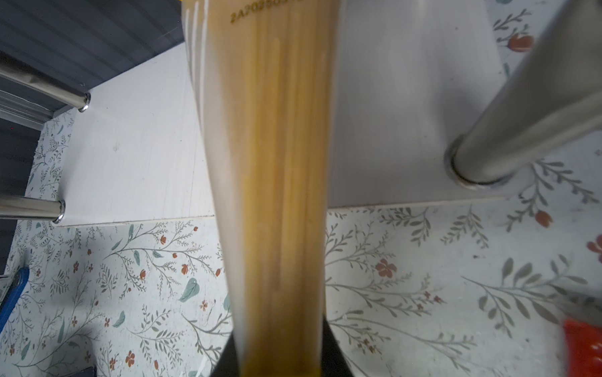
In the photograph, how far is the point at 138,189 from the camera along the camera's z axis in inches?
9.14

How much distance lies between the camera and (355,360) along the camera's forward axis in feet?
0.620

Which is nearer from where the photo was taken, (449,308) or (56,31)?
(449,308)

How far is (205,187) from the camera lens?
19.7 centimetres

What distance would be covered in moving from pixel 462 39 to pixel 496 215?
116 millimetres

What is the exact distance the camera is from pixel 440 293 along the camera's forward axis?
0.178 meters

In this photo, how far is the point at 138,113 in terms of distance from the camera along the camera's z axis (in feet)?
0.853

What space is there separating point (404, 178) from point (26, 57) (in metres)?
0.705

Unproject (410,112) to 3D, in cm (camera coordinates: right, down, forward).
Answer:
(6.8, -4.5, 14.6)

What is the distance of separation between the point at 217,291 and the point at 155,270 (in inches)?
4.15

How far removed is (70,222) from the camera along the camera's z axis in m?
0.269

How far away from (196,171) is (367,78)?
6.42 inches

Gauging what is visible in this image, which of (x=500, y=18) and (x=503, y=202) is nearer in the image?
(x=503, y=202)

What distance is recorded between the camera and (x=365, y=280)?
198 millimetres

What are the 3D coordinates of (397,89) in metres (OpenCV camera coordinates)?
(0.063, -0.061, 0.152)

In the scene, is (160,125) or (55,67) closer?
(160,125)

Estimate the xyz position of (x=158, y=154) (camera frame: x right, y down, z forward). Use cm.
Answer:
(-15.4, -3.5, 23.0)

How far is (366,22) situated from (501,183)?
13.4 cm

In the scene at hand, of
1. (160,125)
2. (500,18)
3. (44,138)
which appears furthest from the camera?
(44,138)

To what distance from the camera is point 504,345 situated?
0.531 ft

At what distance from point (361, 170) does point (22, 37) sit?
0.635 m

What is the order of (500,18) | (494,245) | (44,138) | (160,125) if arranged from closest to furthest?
1. (494,245)
2. (500,18)
3. (160,125)
4. (44,138)

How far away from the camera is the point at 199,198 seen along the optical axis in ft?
0.648
